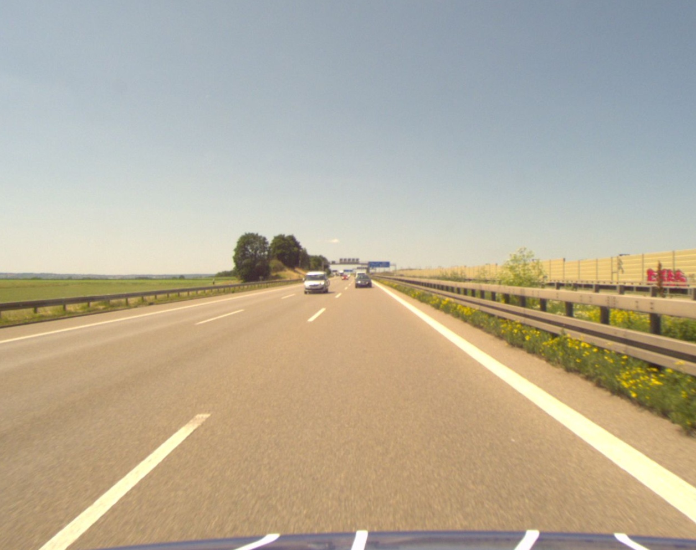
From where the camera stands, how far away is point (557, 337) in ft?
27.4

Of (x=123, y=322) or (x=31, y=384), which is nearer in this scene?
(x=31, y=384)

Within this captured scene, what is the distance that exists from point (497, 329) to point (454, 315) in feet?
16.7

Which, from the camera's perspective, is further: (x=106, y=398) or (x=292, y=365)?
(x=292, y=365)

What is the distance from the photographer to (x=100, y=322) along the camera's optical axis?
64.5ft

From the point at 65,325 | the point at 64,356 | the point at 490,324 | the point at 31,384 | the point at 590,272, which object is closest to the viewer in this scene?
the point at 31,384

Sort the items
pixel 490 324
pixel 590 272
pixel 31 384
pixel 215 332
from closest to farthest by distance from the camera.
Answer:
pixel 31 384 < pixel 490 324 < pixel 215 332 < pixel 590 272

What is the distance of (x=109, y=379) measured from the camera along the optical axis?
28.2ft

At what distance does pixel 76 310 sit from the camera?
23760 mm

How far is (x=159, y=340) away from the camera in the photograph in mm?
13790

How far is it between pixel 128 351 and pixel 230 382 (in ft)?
15.8

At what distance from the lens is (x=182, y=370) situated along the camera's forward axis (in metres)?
9.25

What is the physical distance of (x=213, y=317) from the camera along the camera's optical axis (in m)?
20.8

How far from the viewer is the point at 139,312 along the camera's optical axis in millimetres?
24660

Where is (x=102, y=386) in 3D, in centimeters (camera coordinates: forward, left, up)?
(811, 388, -178)

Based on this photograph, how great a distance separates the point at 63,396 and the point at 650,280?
53.3 metres

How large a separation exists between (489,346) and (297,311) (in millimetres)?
13260

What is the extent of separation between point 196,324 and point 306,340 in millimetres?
6307

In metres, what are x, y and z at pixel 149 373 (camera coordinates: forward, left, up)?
(9.08, 3.53, -1.74)

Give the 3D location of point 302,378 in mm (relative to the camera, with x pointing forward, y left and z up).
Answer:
(8197, 722, -1677)

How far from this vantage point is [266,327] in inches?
636

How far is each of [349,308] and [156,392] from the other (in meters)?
16.0

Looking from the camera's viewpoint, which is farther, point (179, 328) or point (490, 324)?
point (179, 328)
